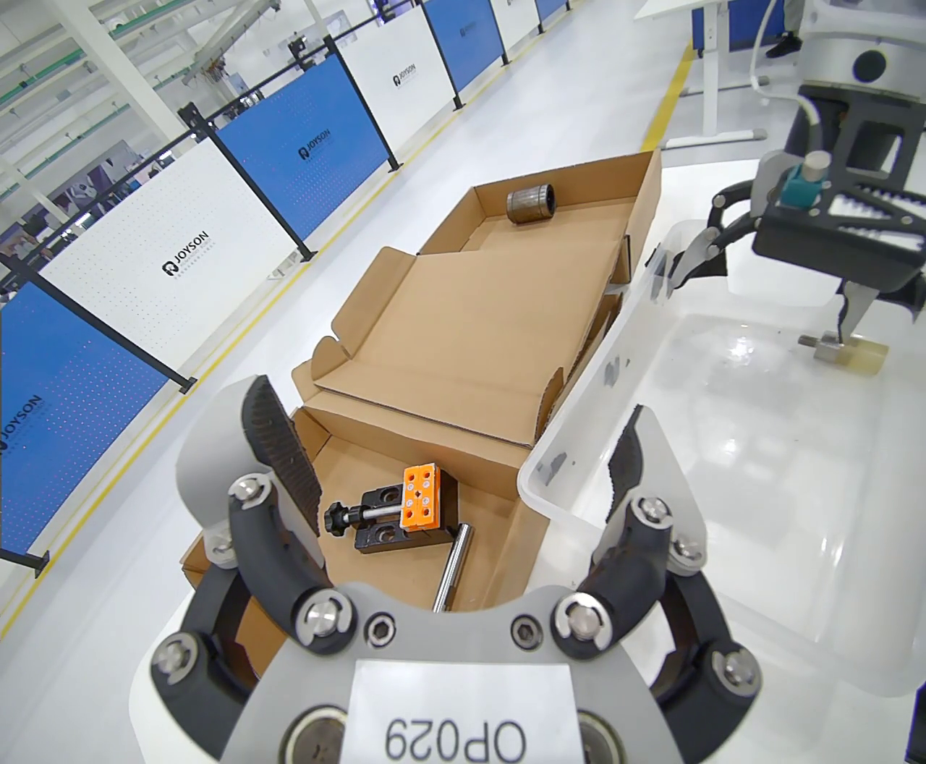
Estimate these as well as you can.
the orange block near x=422, y=481 depth (from camera) (metres):
0.313
object length the orange block near x=422, y=481 (metres):
0.056
